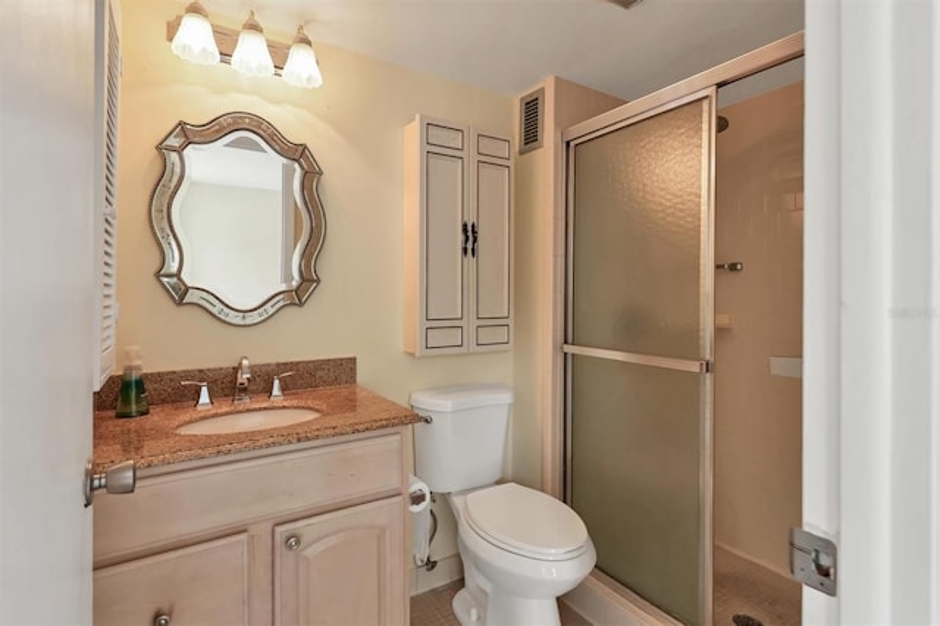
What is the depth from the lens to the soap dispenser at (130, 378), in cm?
138.2
